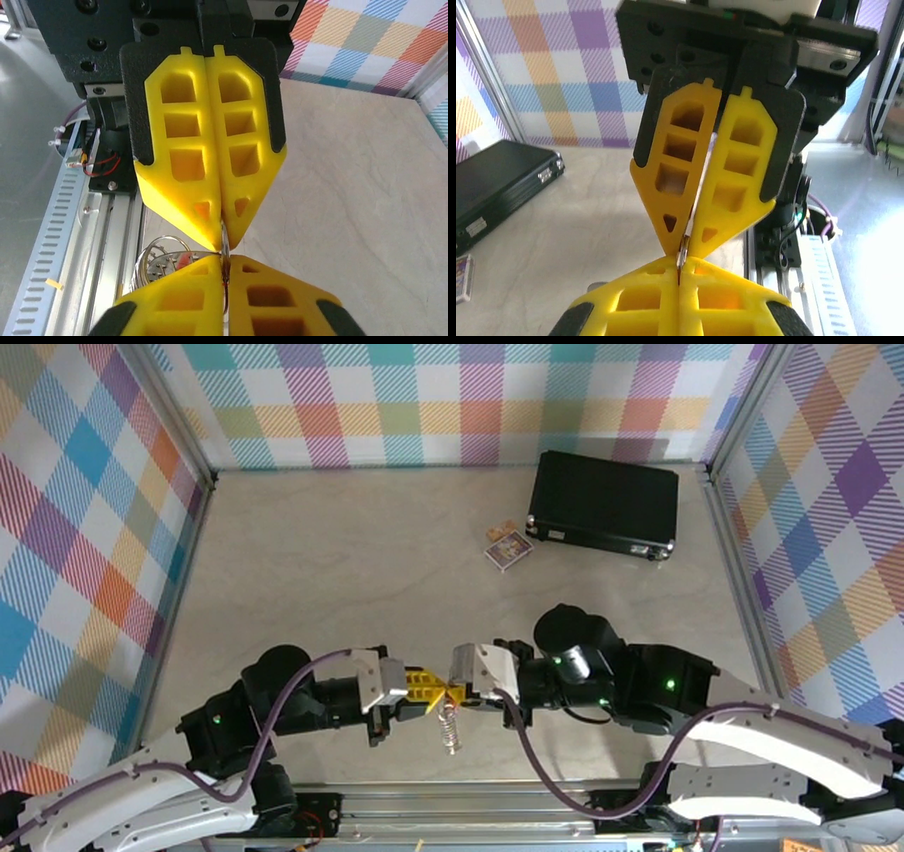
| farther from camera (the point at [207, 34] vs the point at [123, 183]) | the point at [123, 183] |
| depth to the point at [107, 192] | 16.2 in |
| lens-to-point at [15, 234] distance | 14.1 in |
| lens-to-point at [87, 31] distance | 3.7 in |
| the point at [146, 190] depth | 3.4 in |
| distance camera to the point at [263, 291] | 2.8 in |
